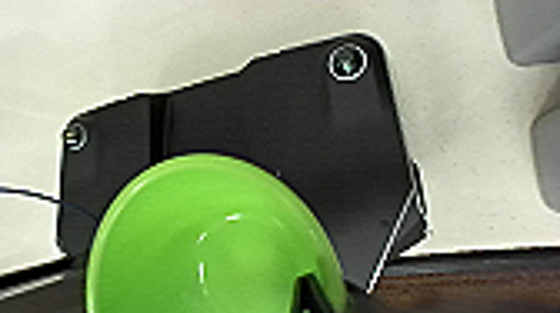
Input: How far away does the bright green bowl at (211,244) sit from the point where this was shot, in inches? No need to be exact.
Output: 7 inches.
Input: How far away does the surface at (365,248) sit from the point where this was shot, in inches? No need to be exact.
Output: 15 inches.
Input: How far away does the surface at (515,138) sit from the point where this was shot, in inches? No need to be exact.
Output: 24 inches.
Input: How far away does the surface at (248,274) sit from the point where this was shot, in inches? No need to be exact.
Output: 7 inches.
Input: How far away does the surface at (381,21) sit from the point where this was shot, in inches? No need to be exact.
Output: 28 inches.
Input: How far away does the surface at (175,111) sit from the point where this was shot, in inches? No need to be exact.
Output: 23 inches.
